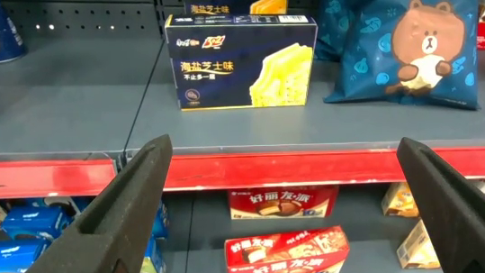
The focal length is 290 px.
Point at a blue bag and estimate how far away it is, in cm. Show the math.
Pixel: (409, 54)
Endpoints: (345, 50), (476, 50)
Size in the image = 476 - 345 = 131 px
True size ≈ 15.4 cm
Depth = focal length * true size / size in the image = 290 * 15.4 / 131 = 34.1 cm
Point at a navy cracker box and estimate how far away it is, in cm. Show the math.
Pixel: (242, 55)
Endpoints: (171, 62), (311, 62)
Size in the image = 311 - 171 = 140 px
True size ≈ 16.4 cm
Depth = focal length * true size / size in the image = 290 * 16.4 / 140 = 34.0 cm
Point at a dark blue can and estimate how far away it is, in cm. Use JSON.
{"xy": [2, 47], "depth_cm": 42.3}
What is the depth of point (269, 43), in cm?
32.9
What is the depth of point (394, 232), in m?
0.741
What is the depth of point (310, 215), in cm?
75.3
